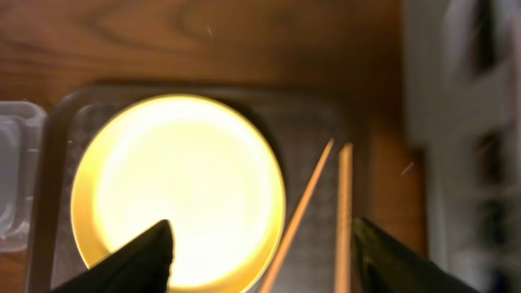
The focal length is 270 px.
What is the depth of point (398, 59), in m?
0.249
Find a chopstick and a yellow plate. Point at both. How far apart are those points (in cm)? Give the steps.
Chopstick: at (286, 239), depth ≈ 23.8 cm
Yellow plate: at (180, 166), depth ≈ 24.5 cm
Gap across the image ≈ 11.8 cm
Depth gap = 24.5 − 23.8 = 0.7 cm
Distance = √(gap across the image² + depth gap²) = √(11.8² + 0.7²) = 11.8 cm
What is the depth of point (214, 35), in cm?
26.0
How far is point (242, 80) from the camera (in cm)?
25.4
